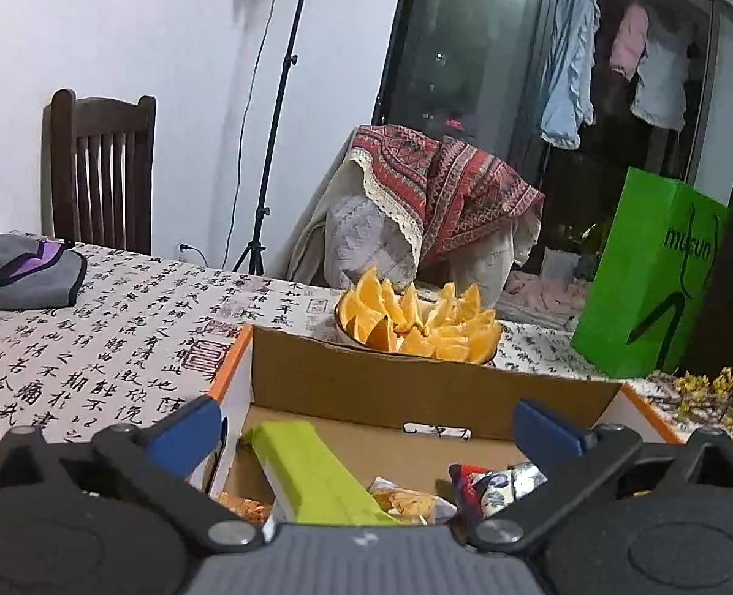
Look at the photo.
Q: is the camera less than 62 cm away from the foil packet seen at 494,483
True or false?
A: True.
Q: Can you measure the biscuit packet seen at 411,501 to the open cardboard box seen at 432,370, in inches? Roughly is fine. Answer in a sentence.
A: In the real scene, the biscuit packet seen at 411,501 and the open cardboard box seen at 432,370 are separated by 5 in, point to point.
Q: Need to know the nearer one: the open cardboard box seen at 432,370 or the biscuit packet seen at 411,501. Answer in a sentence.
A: Comparing the open cardboard box seen at 432,370 and the biscuit packet seen at 411,501, the smaller distance from the camera belongs to the biscuit packet.
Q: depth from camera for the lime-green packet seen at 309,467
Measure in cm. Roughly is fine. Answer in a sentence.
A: The depth of the lime-green packet seen at 309,467 is 23 cm.
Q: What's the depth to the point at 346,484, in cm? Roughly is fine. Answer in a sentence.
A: The camera sees the point at 346,484 at a depth of 23 cm.
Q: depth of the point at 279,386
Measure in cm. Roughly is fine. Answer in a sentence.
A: The point at 279,386 has a depth from the camera of 35 cm.
